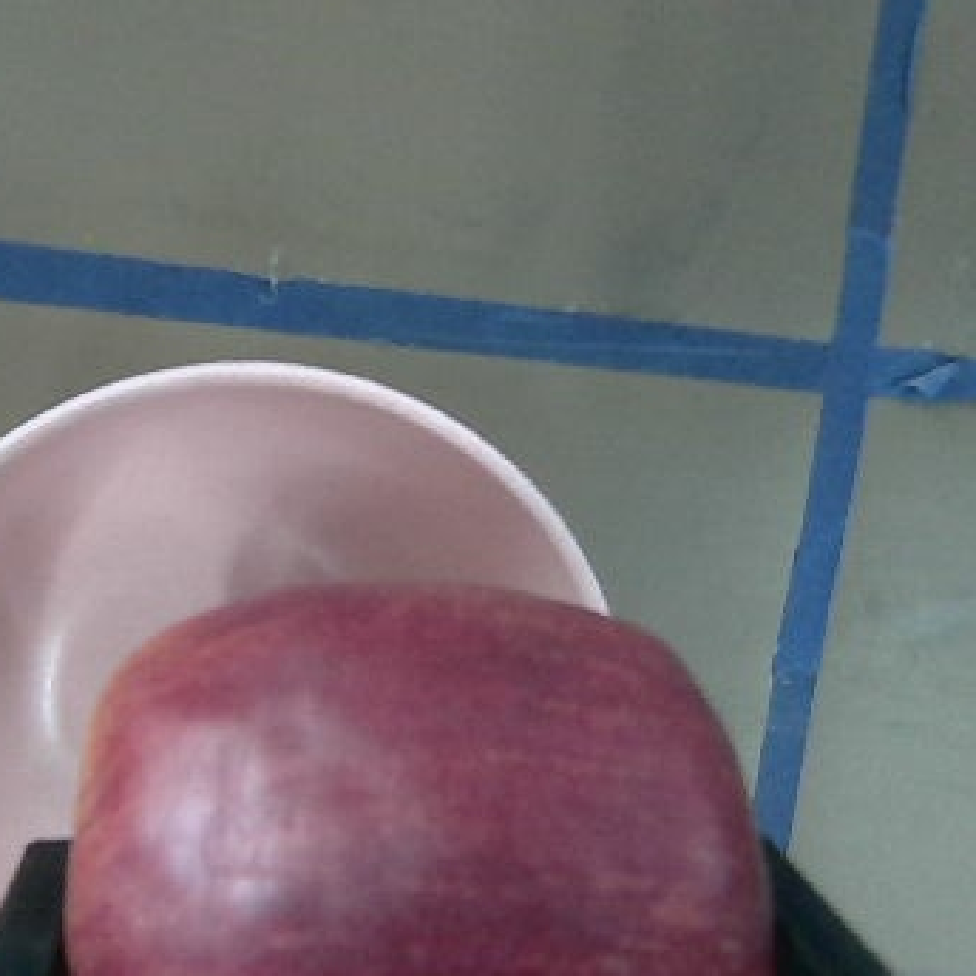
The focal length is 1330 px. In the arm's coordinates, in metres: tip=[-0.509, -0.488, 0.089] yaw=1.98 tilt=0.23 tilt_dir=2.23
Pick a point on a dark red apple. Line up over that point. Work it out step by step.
Dark red apple: at (421, 909)
Going straight down, the gripper lands at: (397, 907)
Offset right in the picture ≈ -0.010 m
Offset up in the picture ≈ 0.017 m
Picture right, in the arm's axes = (cos(yaw), sin(yaw)) = (cos(1.98), sin(1.98)) = (-0.398, 0.917)
Picture up, in the arm's axes = (-sin(yaw), cos(yaw)) = (-0.917, -0.398)
Move = offset right * picture right + offset up * picture up = -0.010 * (-0.398, 0.917) + 0.017 * (-0.917, -0.398) = (-0.012, -0.016) m
New position = tip + move = (-0.509, -0.488) + (-0.012, -0.016) = (-0.521, -0.504) m
Length of the move = sqrt((-0.012)^2 + (-0.016)^2) = 0.02000 m
Already lined up (within 0.02 m)? 0.02000 >= 0.02, so no
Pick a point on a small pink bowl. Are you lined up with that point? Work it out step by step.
Small pink bowl: at (174, 492)
Going straight down, the gripper lands at: (397, 907)
Offset right in the picture ≈ -0.016 m
Offset up in the picture ≈ 0.044 m
Picture right, in the arm's axes = (cos(yaw), sin(yaw)) = (cos(1.98), sin(1.98)) = (-0.398, 0.917)
Picture up, in the arm's axes = (-sin(yaw), cos(yaw)) = (-0.917, -0.398)
Move = offset right * picture right + offset up * picture up = -0.016 * (-0.398, 0.917) + 0.044 * (-0.917, -0.398) = (-0.034, -0.032) m
New position = tip + move = (-0.509, -0.488) + (-0.034, -0.032) = (-0.543, -0.520) m
Length of the move = sqrt((-0.034)^2 + (-0.032)^2) = 0.047 m
Lined up (within 0.02 m)? 0.047 >= 0.02, so no
